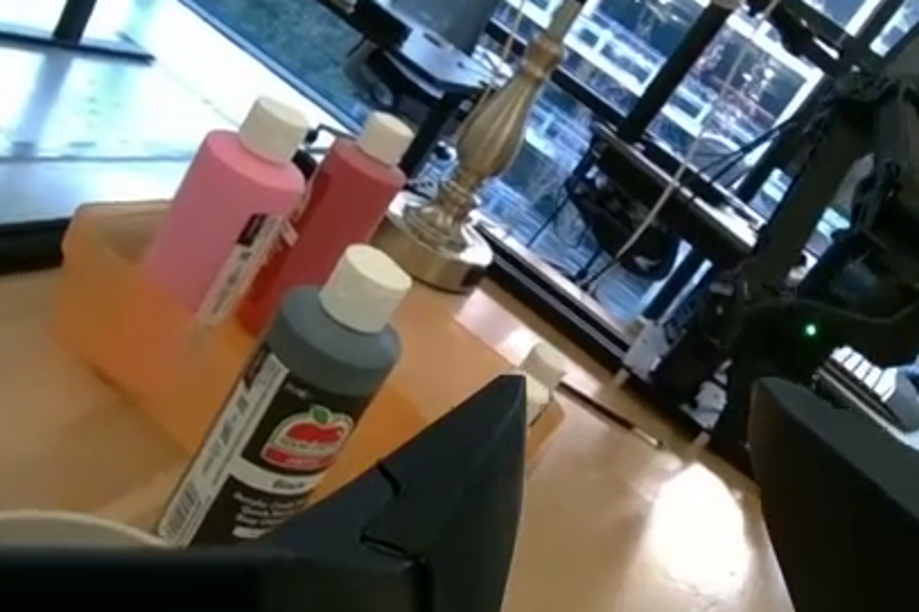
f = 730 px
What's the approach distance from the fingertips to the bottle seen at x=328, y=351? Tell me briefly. Approx. 14.3 cm.
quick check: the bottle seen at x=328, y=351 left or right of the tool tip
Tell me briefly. The answer is left.
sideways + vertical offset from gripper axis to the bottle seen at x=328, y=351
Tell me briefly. It's 9.8 cm left and 5.9 cm down.
